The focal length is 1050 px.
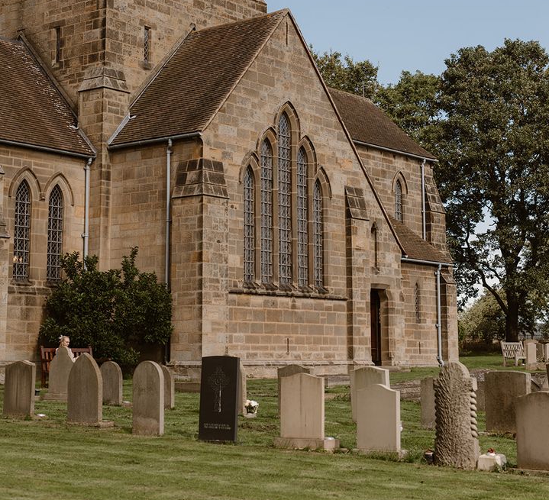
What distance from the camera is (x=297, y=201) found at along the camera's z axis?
33901 mm

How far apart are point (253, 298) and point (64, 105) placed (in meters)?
9.12

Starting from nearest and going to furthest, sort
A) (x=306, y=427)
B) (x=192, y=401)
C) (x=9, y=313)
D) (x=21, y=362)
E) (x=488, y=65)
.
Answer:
1. (x=306, y=427)
2. (x=21, y=362)
3. (x=192, y=401)
4. (x=9, y=313)
5. (x=488, y=65)

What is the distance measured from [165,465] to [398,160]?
33.0 meters

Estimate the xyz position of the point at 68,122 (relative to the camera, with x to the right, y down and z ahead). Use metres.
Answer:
(-6.59, -4.08, 33.50)

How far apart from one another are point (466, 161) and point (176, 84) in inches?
1039

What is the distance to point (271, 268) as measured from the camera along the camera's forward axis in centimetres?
3294

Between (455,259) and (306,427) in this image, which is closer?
(306,427)

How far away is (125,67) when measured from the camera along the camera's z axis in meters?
34.1

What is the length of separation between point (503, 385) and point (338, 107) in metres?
27.9

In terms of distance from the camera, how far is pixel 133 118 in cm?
3333

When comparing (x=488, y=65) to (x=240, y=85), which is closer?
(x=240, y=85)

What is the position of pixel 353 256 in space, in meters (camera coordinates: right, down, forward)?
(2.69, 0.21, 35.39)

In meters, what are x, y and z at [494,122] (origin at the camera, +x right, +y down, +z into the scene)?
(11.79, -6.84, 56.06)

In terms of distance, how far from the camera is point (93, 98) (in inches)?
1314

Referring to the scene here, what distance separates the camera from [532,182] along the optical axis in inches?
2180

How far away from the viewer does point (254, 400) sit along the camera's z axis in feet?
75.4

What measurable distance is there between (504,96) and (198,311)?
32941 millimetres

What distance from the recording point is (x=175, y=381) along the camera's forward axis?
2891 cm

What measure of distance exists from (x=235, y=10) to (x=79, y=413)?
23786 mm

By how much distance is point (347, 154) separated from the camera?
118 ft

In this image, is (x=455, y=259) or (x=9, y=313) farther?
(x=455, y=259)

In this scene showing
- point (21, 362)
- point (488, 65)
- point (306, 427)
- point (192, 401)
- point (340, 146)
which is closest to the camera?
point (306, 427)
